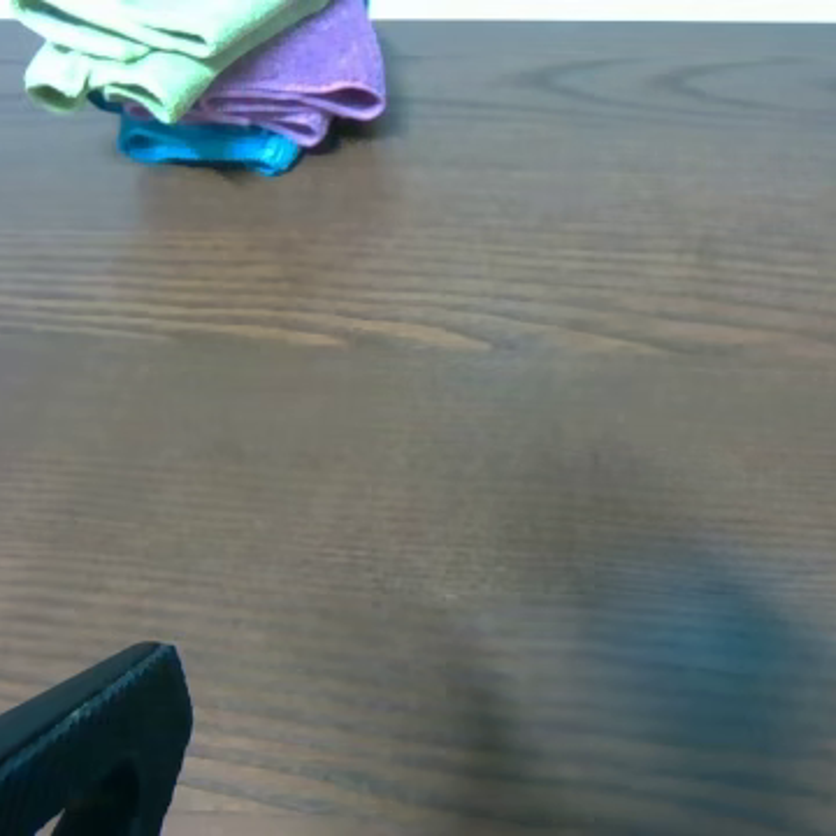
To reach the lime-green cloth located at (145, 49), the hand has to go left.
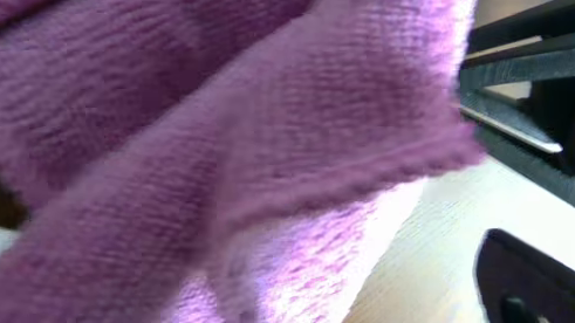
To reach the cloth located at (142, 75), the hand has to go left.
